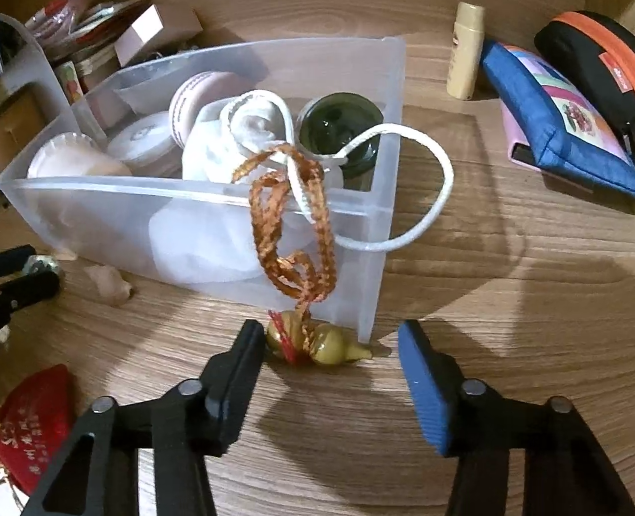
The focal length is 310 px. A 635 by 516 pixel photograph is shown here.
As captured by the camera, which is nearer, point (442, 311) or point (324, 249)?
point (324, 249)

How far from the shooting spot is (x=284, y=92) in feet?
0.657

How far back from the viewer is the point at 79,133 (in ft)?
0.605

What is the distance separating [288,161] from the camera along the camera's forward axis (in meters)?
0.066

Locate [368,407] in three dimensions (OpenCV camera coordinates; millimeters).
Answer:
(19, 57, 107)

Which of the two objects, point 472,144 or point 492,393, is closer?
point 492,393

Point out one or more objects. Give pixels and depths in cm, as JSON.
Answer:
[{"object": "gold gourd charm", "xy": [319, 345], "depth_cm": 10.6}]

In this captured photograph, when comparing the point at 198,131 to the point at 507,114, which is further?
the point at 507,114

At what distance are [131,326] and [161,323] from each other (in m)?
0.019

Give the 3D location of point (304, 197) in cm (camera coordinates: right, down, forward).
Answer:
(-0.3, -1.3, 6.3)

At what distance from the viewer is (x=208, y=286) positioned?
0.134 metres

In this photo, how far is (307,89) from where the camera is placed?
195 millimetres

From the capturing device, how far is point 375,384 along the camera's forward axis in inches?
4.41

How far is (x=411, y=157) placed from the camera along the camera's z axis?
0.196m

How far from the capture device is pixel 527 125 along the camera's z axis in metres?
0.147

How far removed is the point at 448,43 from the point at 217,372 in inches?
13.38

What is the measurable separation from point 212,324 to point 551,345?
15.9cm

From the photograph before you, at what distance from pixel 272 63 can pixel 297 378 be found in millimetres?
195
